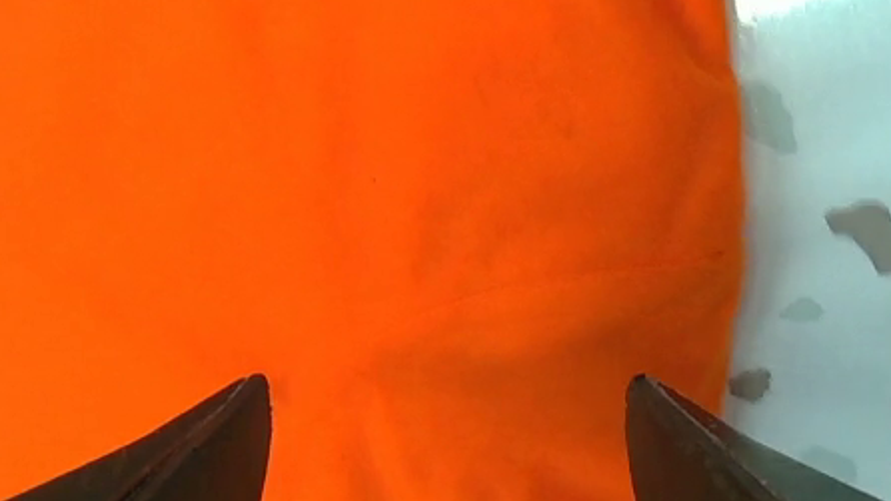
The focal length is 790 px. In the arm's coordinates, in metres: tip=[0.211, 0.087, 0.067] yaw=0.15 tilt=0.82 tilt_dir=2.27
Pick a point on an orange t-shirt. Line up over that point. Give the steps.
Orange t-shirt: at (342, 100)
Where the gripper would land: (554, 331)
Error right in the image ≈ -0.061 m
Error up in the image ≈ 0.057 m
Image right, in the arm's axes = (cos(yaw), sin(yaw)) = (cos(0.15), sin(0.15)) = (0.989, 0.149)
Image up, in the arm's axes = (-sin(yaw), cos(yaw)) = (-0.149, 0.989)
Move = error right × image right + error up × image up = -0.061 × (0.989, 0.149) + 0.057 × (-0.149, 0.989) = (-0.069, 0.047) m
Goal = tip + move = (0.211, 0.087) + (-0.069, 0.047) = (0.142, 0.134) m
Distance to move = √((-0.069)² + 0.047²) = 0.083 m
Lined up before the move (within 0.02 m)? 0.083 ≥ 0.02, so no
